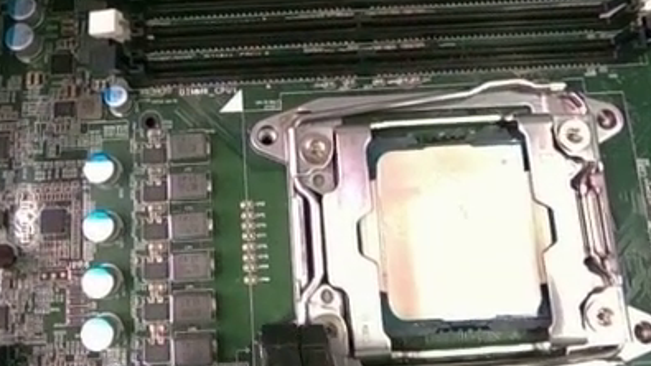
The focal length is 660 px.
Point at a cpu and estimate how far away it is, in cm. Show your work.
Position in the image: (457, 223)
Opposite edges: (452, 146), (463, 320)
Size in the image = √((463 − 452)² + (320 − 146)²) = 174 px
Physical size ≈ 4.3 cm
Distance from the camera = focal length × physical size / size in the image = 660 × 4.3 / 174 = 16.3 cm
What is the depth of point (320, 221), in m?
0.17
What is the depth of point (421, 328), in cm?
16.3
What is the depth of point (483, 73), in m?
0.18
